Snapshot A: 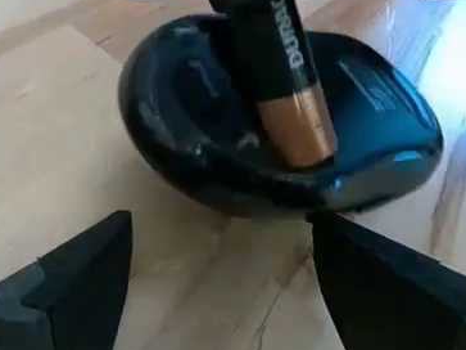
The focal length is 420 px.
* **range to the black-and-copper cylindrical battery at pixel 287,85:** 3.8 inches
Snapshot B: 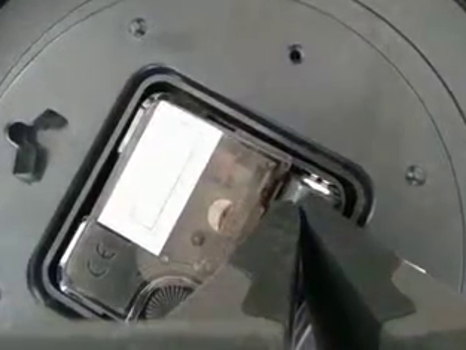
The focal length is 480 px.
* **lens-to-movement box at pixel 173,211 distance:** 4.8 inches
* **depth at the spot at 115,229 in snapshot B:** 4.9 inches
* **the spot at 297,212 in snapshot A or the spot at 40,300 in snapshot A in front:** The spot at 40,300 in snapshot A
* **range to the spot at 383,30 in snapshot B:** 4.9 inches
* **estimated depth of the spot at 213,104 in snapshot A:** 3.9 inches
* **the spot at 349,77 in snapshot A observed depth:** 4.7 inches
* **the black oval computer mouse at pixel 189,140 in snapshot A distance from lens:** 3.7 inches
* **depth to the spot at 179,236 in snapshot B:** 4.7 inches
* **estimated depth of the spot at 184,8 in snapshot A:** 7.4 inches
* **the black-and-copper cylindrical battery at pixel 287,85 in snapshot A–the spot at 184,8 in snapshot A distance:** 4.4 inches
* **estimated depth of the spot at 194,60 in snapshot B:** 5.0 inches
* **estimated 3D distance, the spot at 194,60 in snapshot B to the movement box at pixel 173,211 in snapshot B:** 1.6 inches
